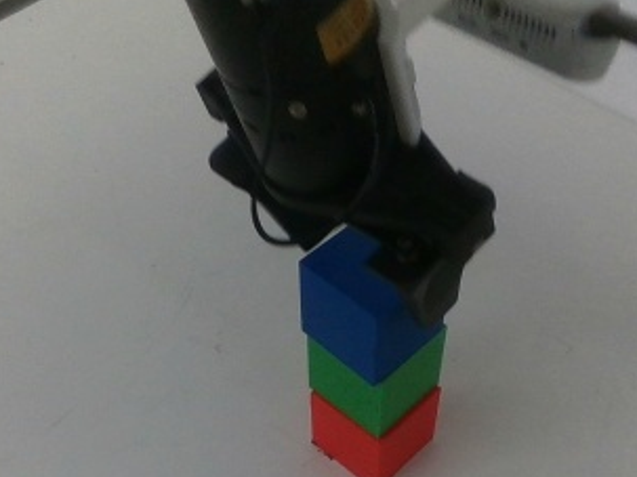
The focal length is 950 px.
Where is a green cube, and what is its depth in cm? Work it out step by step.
Position in the image: (377, 404)
Opposite edges: (314, 389), (438, 381)
Size in pixels = √((438 - 314)² + (389 - 381)²) = 124 px
Real size ≈ 6.4 cm
Depth = focal length × real size / size in pixels = 950 × 6.4 / 124 = 49.0 cm
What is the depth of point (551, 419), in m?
0.552
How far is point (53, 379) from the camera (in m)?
0.574
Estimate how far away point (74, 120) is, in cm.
70.6
